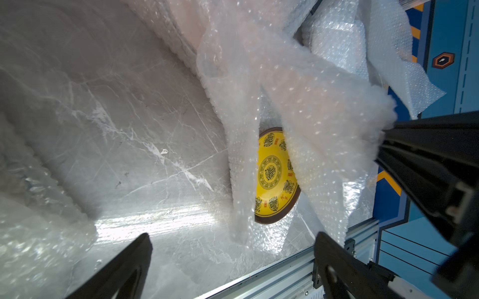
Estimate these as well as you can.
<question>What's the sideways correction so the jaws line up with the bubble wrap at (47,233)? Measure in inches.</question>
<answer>5.1in to the left</answer>
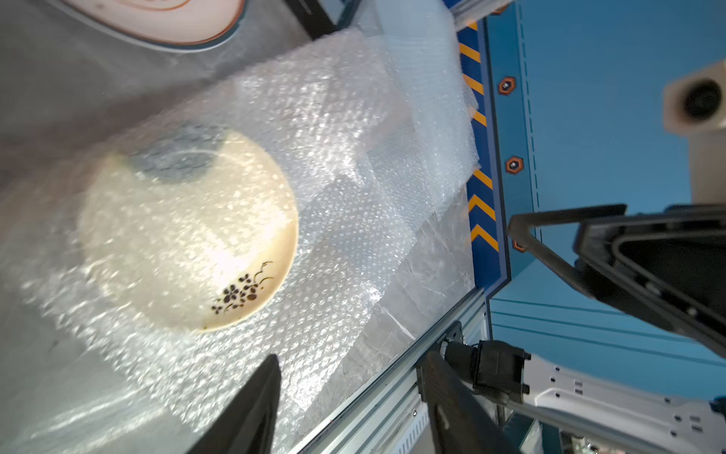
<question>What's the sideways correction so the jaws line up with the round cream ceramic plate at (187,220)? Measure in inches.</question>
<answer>5.2in to the left</answer>
